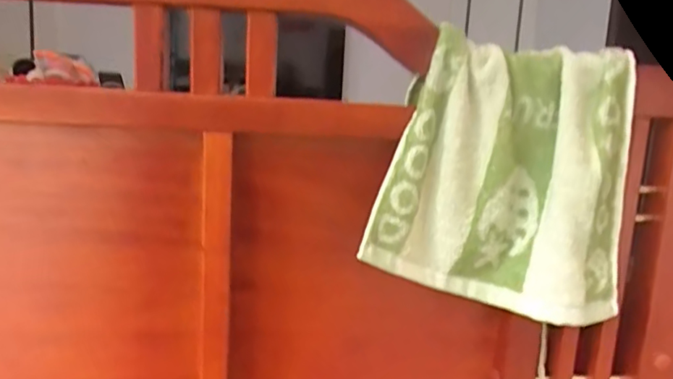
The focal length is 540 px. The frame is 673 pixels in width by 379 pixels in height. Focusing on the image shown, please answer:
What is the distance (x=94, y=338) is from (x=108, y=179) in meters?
0.180

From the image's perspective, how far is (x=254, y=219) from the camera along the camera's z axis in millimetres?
568

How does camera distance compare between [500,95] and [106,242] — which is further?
[106,242]

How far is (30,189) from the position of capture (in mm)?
567

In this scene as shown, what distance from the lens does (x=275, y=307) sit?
1.978 feet

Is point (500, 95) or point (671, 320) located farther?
point (671, 320)

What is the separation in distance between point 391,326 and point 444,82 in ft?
0.939

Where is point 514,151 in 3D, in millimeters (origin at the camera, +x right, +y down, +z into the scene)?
(178, -38, 542)

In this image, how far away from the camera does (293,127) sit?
1.782 ft

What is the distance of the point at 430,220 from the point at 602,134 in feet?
0.601

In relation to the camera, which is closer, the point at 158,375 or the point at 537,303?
the point at 537,303

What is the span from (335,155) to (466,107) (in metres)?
0.141

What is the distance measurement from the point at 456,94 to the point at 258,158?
203 mm

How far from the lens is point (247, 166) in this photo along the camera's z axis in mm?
547

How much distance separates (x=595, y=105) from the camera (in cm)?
52.6

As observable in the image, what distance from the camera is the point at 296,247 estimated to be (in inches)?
23.25

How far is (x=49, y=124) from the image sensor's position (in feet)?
1.756

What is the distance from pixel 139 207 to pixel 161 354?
16.8 centimetres

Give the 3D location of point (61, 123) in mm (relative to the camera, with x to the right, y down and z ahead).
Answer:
(-271, -65, 534)

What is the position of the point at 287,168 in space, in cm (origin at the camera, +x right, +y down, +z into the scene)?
(-5.0, -2.1, 55.8)

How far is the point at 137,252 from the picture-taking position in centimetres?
58.8
